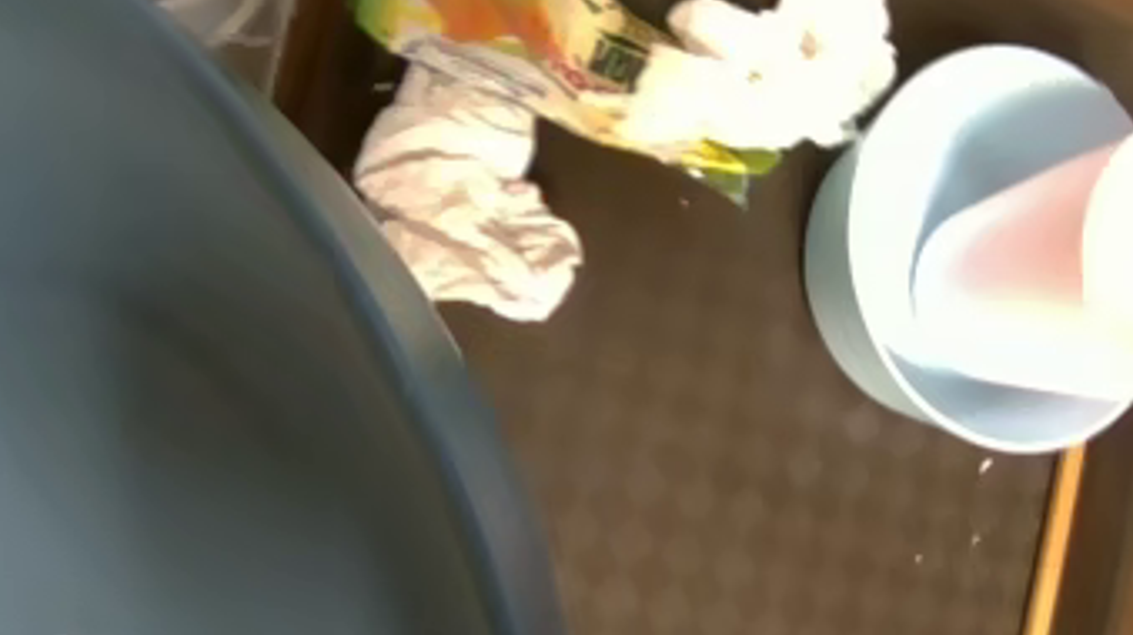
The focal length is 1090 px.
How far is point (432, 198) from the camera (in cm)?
29.1
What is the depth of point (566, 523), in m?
0.323
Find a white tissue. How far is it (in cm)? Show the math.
Pixel: (492, 255)
Endpoints: (359, 155), (576, 242)
Span in pixels = sqrt((576 - 359)^2 + (242 - 155)^2) = 234 px
Physical span ≈ 6.3 cm
Depth = focal length * physical span / span in pixels = 1090 * 6.3 / 234 = 29.3 cm
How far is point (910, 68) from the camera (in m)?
0.363
